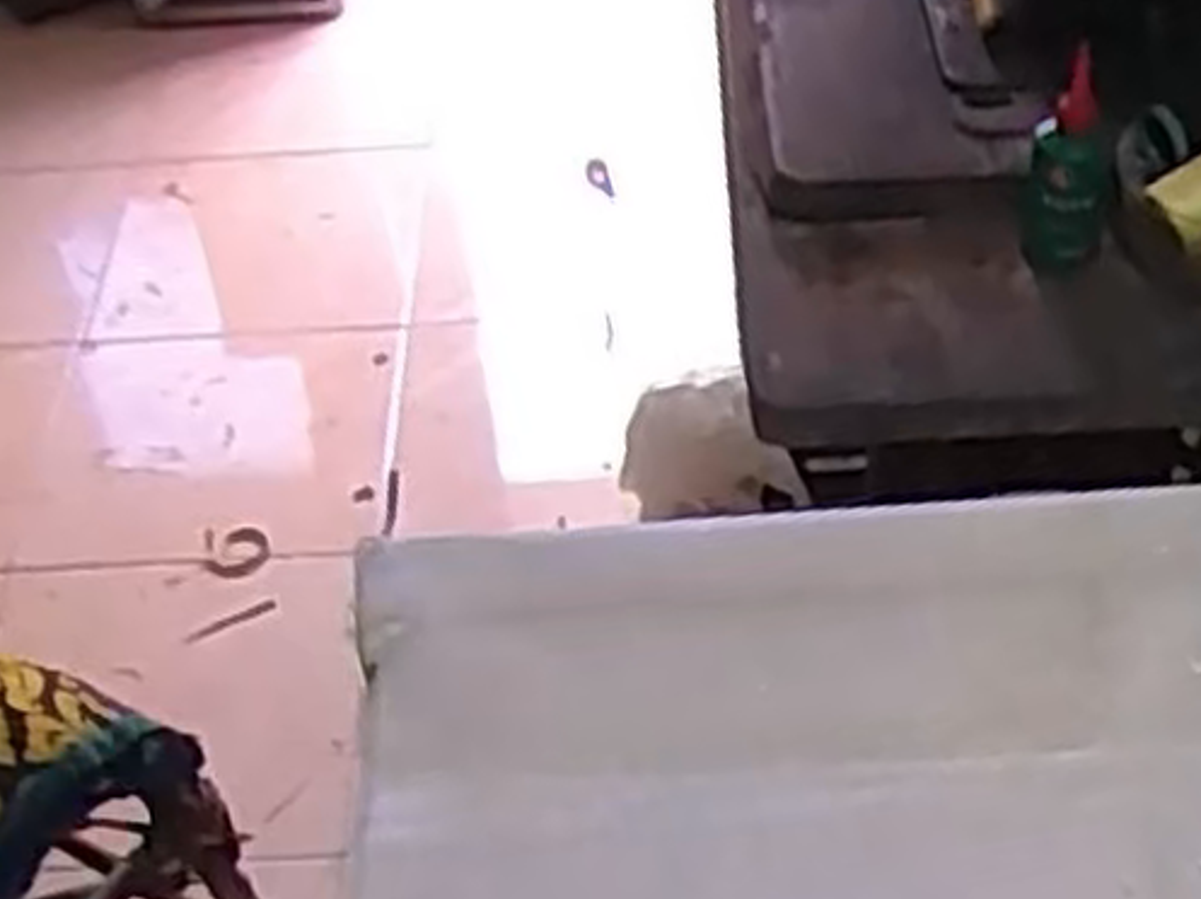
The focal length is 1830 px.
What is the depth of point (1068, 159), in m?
0.940
